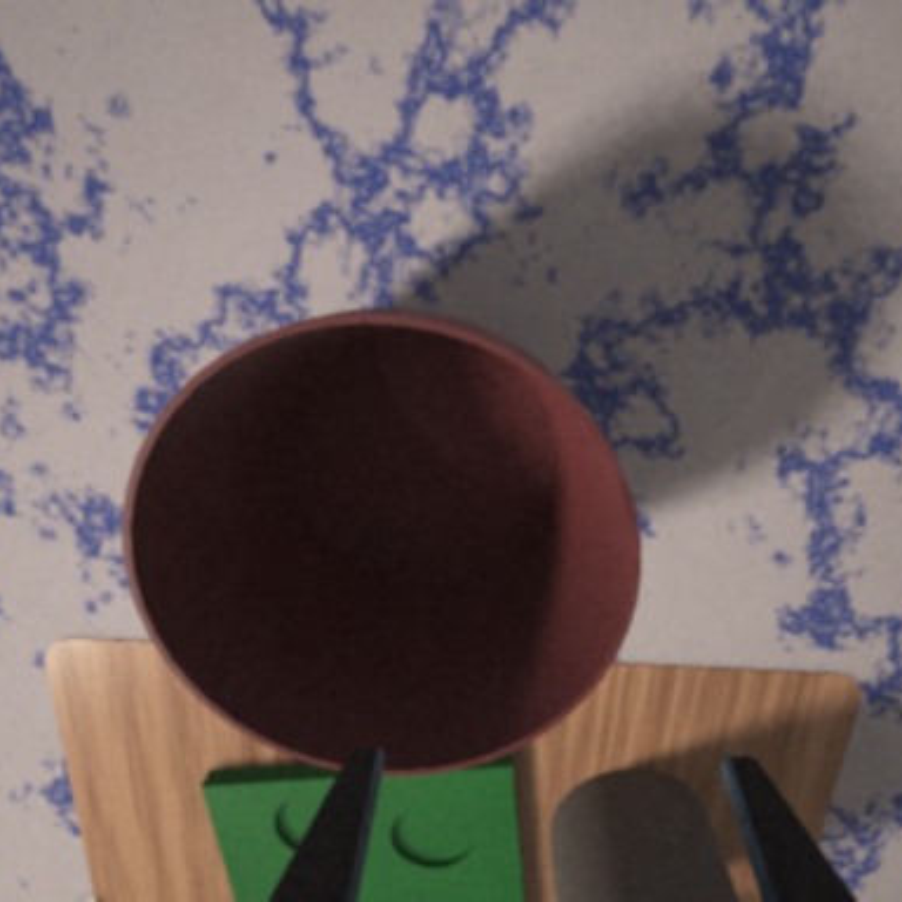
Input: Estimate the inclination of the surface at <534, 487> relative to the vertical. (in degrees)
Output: 90
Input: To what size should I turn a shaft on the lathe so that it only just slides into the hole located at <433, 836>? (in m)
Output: 0.043
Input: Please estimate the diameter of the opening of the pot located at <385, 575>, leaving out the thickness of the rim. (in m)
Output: 0.131
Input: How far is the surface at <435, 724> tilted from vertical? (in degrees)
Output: 3
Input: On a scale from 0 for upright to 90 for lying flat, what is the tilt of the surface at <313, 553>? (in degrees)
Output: 13
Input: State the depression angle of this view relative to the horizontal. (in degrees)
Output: 71
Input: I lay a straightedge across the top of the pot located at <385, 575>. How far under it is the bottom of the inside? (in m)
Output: 0.089
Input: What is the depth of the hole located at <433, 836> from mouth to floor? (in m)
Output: 0.004
